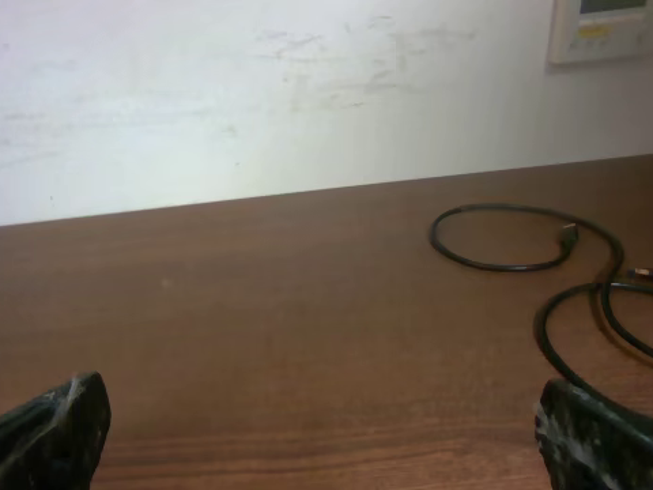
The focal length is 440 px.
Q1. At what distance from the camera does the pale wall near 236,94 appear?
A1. 56.1 cm

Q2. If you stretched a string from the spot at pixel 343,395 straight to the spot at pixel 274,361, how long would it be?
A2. 6.6 cm

